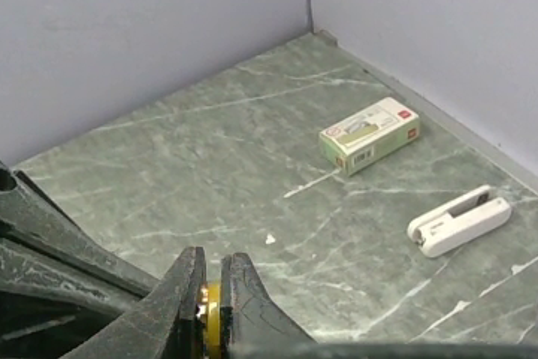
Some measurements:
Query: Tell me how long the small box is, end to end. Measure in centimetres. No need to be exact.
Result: 12 centimeters
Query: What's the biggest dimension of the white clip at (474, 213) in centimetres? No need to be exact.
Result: 10 centimeters
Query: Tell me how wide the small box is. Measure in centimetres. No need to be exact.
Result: 6 centimeters
